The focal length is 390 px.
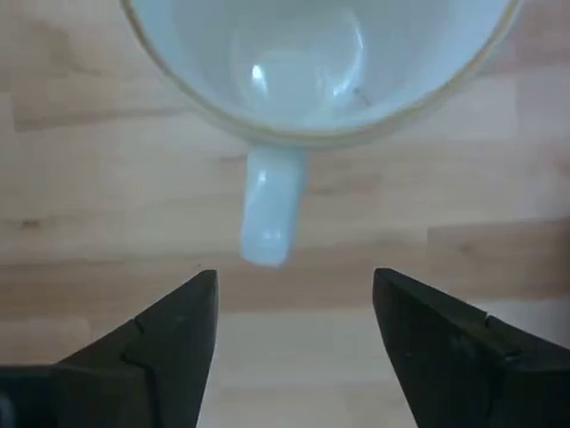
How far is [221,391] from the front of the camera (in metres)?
0.222

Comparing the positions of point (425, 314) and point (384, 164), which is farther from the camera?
point (384, 164)

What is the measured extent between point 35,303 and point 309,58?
207mm

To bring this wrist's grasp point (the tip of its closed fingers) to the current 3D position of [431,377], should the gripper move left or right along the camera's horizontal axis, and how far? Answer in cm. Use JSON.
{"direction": "right", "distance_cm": 2.7}

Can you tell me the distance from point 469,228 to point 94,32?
0.223 meters

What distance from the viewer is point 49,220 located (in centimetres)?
20.8

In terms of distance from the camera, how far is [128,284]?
21.3 cm

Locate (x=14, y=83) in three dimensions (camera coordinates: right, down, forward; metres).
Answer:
(-0.147, -0.071, 0.198)

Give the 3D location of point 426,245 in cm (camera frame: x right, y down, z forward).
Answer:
(7.6, 1.7, 21.2)

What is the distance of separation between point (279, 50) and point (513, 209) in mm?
148

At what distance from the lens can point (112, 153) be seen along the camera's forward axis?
0.668 ft

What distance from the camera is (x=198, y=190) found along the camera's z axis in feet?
0.678

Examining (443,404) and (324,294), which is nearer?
(443,404)

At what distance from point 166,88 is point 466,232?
176 millimetres

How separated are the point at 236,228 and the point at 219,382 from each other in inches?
3.59

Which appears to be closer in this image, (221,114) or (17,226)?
(221,114)

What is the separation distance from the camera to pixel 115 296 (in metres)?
0.214

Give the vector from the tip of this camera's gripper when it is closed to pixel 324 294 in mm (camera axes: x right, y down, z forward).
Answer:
(19, 25, 105)

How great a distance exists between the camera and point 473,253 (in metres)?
0.212

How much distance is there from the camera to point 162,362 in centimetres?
6.2

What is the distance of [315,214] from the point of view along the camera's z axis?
20.9 centimetres

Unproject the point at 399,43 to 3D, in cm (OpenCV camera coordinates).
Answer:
(5.2, -7.8, 17.9)

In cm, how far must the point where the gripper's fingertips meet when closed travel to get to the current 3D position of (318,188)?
10.4

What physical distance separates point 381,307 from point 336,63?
0.139 m

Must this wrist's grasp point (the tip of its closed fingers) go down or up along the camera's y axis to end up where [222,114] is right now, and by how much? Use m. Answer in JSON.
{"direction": "up", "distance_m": 0.042}
